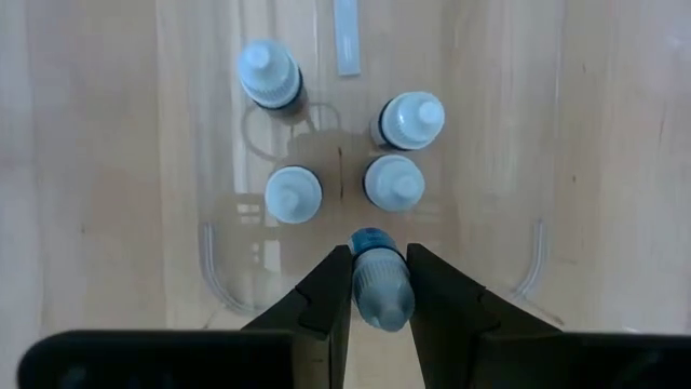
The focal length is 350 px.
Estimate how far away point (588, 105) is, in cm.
15.0
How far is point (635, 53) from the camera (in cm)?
14.9
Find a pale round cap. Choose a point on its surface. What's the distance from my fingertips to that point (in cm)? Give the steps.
Where the fingertips would meet: at (381, 259), depth ≈ 11.0 cm
Pale round cap: at (394, 179), depth ≈ 10.7 cm
Forward = object depth - fingertip depth = 10.7 - 11.0 = -0.3 cm
Right of the fingertips ≈ 0.4 cm
Down from the fingertips ≈ -2.5 cm
Total distance = √(forward² + right² + down²) = √((-0.3)² + 0.4² + (-2.5)²) = 2.5 cm
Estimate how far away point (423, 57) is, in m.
0.14
